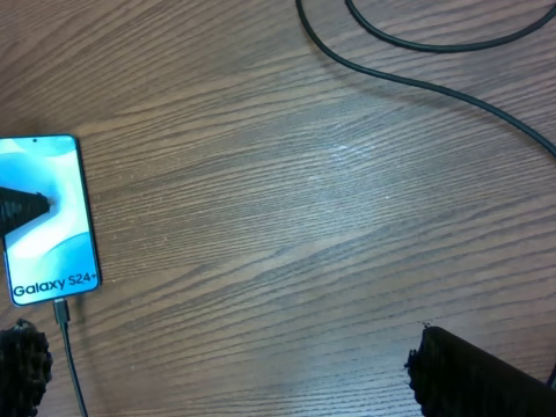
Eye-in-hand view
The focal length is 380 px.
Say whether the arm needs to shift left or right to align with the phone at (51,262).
Left.

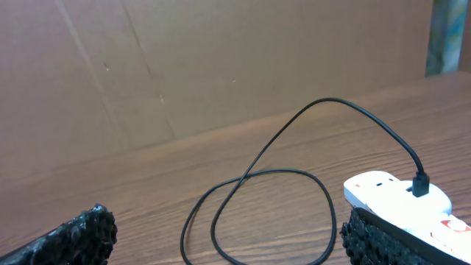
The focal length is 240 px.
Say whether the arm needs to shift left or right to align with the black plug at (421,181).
Right.

